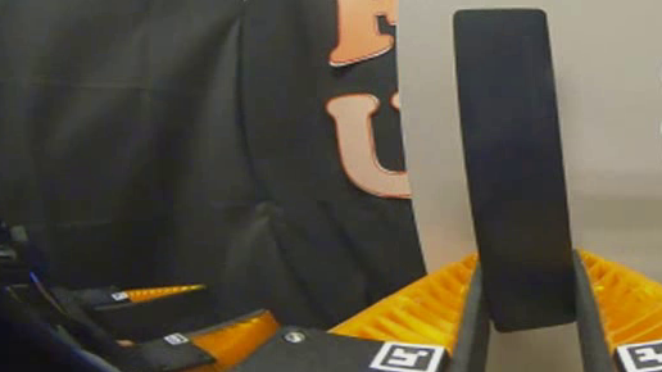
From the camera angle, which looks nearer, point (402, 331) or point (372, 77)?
point (402, 331)

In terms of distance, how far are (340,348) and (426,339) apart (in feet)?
0.078

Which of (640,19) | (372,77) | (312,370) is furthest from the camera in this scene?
(372,77)

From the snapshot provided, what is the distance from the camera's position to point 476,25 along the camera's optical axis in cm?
11.1

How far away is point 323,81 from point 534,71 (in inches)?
23.56

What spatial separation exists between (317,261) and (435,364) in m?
0.636

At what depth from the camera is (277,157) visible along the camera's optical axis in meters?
0.709

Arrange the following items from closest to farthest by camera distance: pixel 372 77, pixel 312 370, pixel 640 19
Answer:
pixel 312 370 → pixel 640 19 → pixel 372 77

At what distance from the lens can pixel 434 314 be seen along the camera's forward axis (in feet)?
0.358

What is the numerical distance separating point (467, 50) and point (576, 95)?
0.188 feet

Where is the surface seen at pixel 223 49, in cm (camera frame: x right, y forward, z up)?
(-21.9, 71.4, 25.9)

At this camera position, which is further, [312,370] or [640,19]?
[640,19]

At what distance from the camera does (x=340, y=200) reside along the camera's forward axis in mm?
684

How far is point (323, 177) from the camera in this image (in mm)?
692

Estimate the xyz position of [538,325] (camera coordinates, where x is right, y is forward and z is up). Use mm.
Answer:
(62, 119, -57)

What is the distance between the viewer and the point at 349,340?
91 millimetres

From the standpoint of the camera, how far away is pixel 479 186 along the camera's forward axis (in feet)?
0.385

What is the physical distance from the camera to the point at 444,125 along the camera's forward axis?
0.151 m

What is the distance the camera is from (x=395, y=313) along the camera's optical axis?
11.0cm

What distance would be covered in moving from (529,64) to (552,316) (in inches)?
3.75

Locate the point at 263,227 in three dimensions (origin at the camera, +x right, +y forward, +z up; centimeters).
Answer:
(-12.4, 72.2, -8.5)

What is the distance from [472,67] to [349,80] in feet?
1.889
